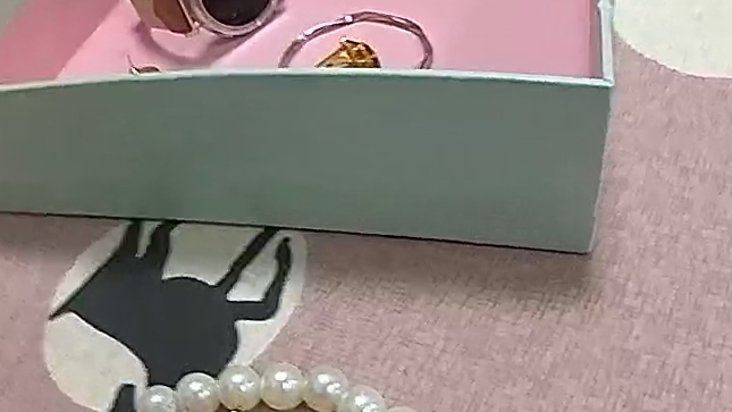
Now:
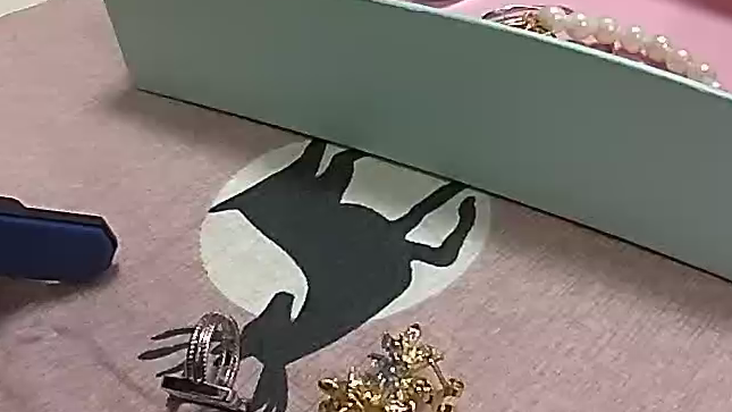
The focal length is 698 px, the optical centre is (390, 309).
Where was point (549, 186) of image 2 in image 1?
[354, 208]
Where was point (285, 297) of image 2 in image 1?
[127, 389]
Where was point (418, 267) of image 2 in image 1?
[243, 326]
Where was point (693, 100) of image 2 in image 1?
[466, 88]
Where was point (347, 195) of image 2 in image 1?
[169, 269]
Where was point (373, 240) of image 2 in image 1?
[198, 309]
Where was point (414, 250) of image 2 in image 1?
[238, 309]
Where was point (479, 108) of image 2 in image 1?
[261, 153]
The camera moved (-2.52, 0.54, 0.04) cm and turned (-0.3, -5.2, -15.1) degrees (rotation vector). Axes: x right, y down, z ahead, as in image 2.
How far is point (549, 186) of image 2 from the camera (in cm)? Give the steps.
Same point in image 1: (354, 208)
Lens distortion: small
With the camera's turn undone = (354, 208) rotated by (0.3, 5.2, 15.1) degrees = (445, 207)
Shift in x = 445 − 549 = -104 px
Pixels from centre = 445 − 390 = 55 px
Depth = (focal length × move right − pixels from centre × move ahead) ÷ shift = (698 × (-2.52) − 55 × 0.04) ÷ (-104) = (-1758.96 − 2.2) ÷ (-104) = -1761.16 ÷ (-104) = 16.9 cm
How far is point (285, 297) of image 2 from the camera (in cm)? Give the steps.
Same point in image 1: (127, 389)
Lens distortion: too large to triangulate
Depth by eye ≈ 15.6 cm
